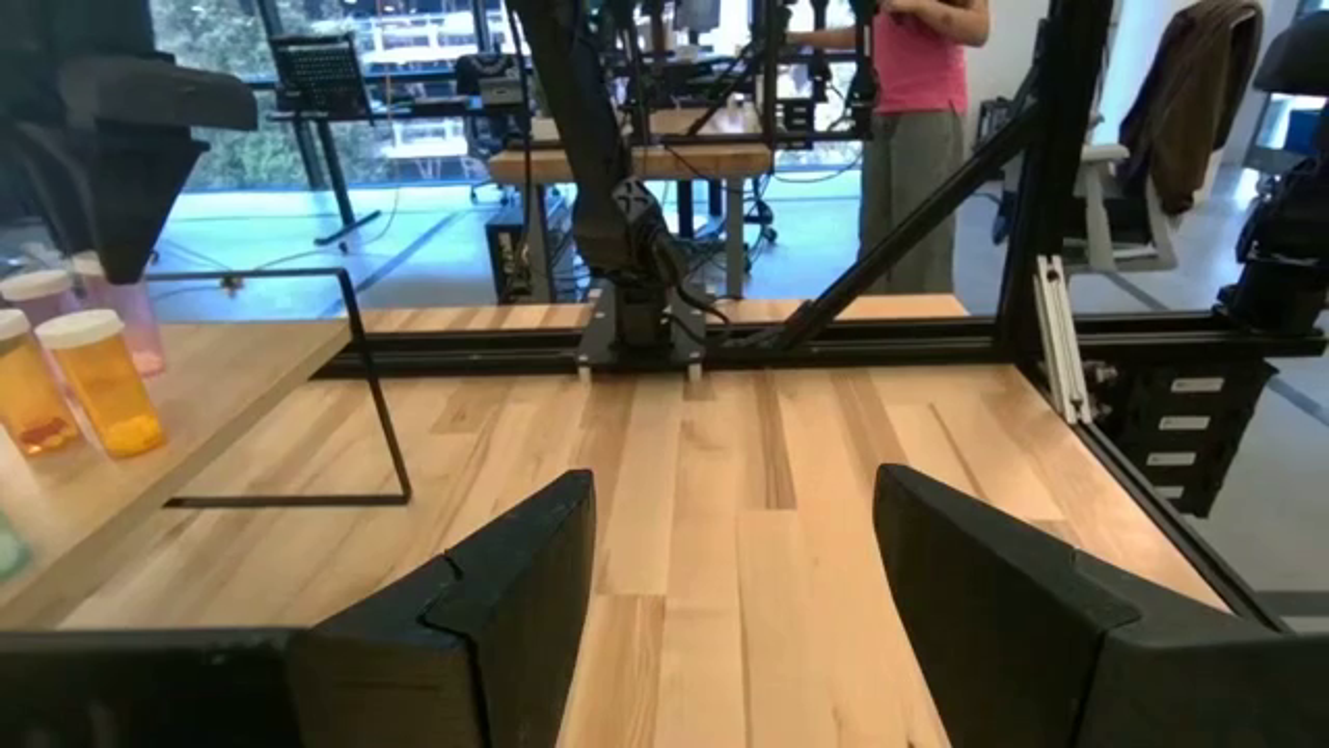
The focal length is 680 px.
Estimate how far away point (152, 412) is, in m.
0.304
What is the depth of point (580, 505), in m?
0.092
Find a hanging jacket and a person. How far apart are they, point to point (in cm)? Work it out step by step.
Hanging jacket: at (1195, 94), depth ≈ 204.7 cm
Person: at (912, 84), depth ≈ 180.3 cm
Difference in the image plane ≈ 96.4 cm
Depth difference = 204.7 − 180.3 = 24.4 cm
Distance = √(difference in the image plane² + depth difference²) = √(96.4² + 24.4²) = 99.4 cm
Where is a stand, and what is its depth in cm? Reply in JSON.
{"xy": [322, 84], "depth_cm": 371.0}
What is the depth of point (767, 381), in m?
0.646
